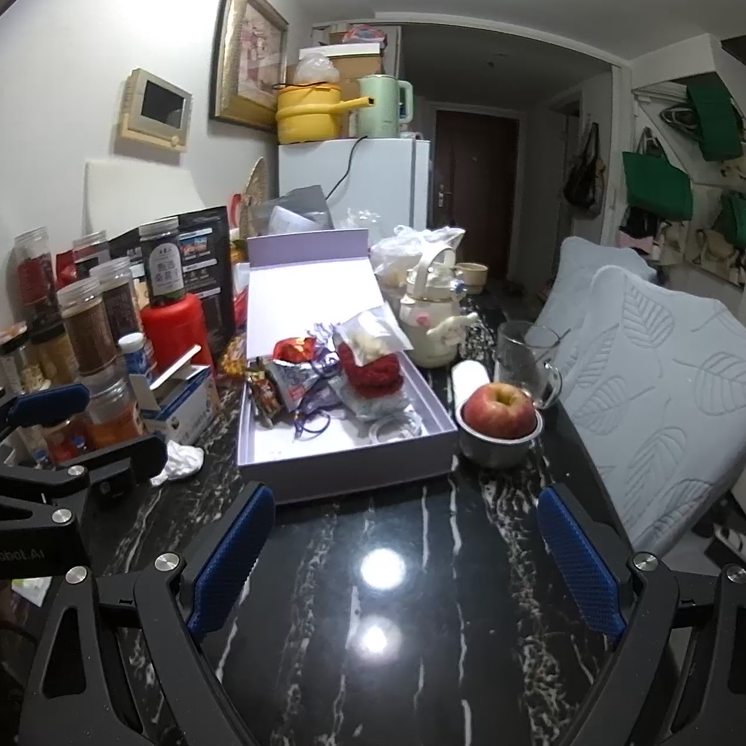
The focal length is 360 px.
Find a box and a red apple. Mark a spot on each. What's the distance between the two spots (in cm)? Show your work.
Box: at (179, 404), depth ≈ 36.9 cm
Red apple: at (497, 409), depth ≈ 35.6 cm
Gap across the image ≈ 35.9 cm
Depth gap = 36.9 - 35.6 = 1.3 cm
Distance = √(gap across the image² + depth gap²) = √(35.9² + 1.3²) = 35.9 cm
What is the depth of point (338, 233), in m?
0.606
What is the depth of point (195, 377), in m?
0.405
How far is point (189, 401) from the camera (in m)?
0.390
